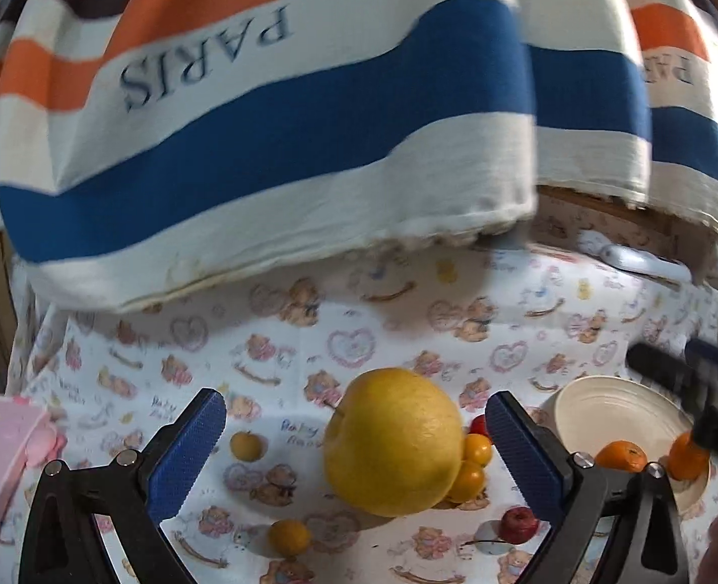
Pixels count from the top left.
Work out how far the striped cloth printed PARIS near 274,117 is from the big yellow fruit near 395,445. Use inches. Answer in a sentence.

The straight-line distance between the striped cloth printed PARIS near 274,117 and the big yellow fruit near 395,445 is 7.1 inches.

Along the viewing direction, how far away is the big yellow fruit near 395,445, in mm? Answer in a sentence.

The depth of the big yellow fruit near 395,445 is 131 millimetres.

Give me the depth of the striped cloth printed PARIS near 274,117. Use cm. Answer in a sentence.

The distance between the lens and the striped cloth printed PARIS near 274,117 is 14.7 centimetres.

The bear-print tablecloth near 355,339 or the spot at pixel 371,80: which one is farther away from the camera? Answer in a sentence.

Measured from the camera, the farther of the bear-print tablecloth near 355,339 and the spot at pixel 371,80 is the bear-print tablecloth near 355,339.

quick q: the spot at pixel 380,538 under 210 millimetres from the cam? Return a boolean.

true

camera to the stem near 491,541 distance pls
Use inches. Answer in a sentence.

From where the picture was taken, the stem near 491,541 is about 5.2 inches away.

